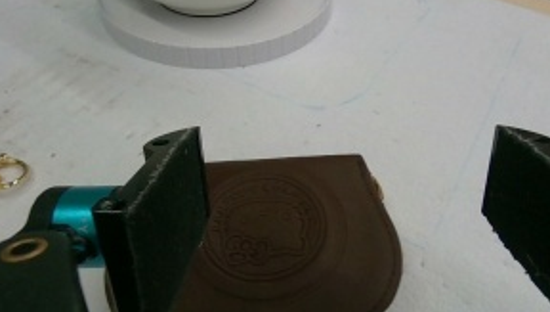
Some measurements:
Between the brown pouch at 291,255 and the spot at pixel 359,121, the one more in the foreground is the brown pouch at 291,255.
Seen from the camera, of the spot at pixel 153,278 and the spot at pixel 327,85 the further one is the spot at pixel 327,85.
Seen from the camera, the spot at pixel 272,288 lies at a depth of 5.6 inches.
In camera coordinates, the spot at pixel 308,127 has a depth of 9.2 inches.
